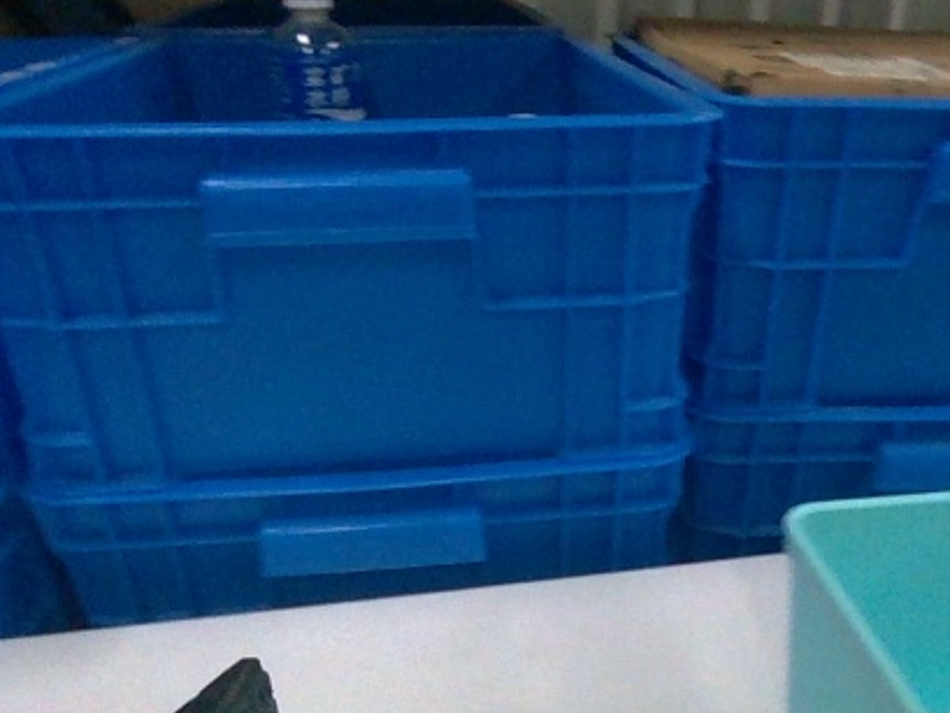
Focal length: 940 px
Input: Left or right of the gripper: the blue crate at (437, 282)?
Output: left
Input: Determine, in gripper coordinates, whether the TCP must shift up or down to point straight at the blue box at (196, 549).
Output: down
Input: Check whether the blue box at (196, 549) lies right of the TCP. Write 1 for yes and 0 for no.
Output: 0
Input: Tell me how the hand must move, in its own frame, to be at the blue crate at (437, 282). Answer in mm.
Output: left by 69; down by 59; forward by 317
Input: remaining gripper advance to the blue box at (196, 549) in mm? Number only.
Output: 298
